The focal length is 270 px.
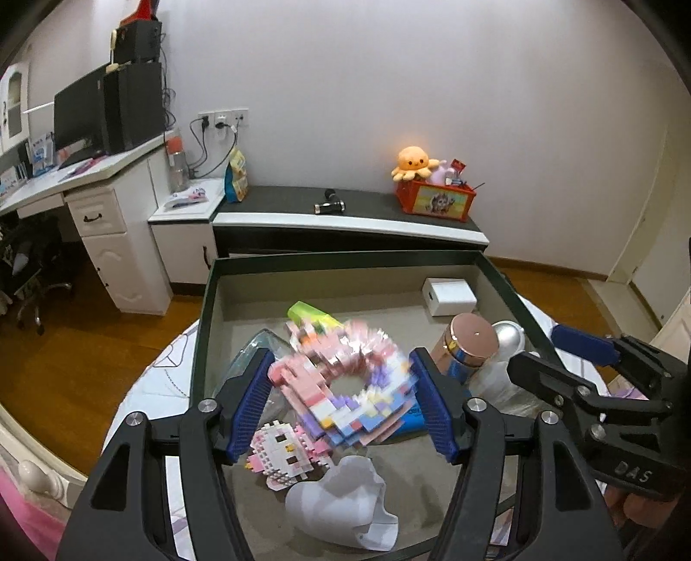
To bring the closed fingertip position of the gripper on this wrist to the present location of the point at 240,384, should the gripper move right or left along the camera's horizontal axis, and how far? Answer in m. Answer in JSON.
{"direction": "left", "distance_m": 0.035}

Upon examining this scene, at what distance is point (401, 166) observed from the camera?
1043 millimetres

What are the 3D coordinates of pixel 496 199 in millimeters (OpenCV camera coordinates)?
(902, -483, 1284)

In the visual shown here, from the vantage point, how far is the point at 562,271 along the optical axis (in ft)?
5.51

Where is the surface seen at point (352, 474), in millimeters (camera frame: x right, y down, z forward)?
(7, 99, 112)

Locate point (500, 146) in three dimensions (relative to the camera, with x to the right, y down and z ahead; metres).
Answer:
(0.847, -0.717, 1.070)

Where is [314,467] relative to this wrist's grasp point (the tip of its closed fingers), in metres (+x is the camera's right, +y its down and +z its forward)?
(-0.015, 0.077, 0.003)

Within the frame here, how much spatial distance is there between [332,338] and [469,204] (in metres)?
1.20

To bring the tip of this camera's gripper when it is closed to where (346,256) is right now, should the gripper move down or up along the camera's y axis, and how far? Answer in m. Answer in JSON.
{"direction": "up", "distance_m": 0.058}

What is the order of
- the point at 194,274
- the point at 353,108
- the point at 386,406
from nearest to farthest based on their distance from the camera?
the point at 386,406 < the point at 353,108 < the point at 194,274

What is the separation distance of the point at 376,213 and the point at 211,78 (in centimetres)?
97.0

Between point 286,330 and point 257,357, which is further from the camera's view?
point 286,330

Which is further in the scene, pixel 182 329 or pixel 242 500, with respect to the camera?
pixel 182 329

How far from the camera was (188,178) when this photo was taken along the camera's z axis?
104.7 cm

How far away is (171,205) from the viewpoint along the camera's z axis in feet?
2.99

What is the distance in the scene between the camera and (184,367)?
0.19m

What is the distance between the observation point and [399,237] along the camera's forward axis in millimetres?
998

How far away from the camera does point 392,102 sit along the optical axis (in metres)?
0.95

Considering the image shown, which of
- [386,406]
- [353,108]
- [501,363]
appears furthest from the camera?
[353,108]

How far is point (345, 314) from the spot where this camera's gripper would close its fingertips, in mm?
119

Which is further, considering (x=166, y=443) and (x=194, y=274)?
(x=194, y=274)

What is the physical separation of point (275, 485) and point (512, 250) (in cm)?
189.5

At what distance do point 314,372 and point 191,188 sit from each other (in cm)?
122.6

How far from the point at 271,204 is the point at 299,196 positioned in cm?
13.9

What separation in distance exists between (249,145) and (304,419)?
124.4 cm

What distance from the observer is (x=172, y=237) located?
0.92 metres

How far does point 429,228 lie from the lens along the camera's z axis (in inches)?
40.68
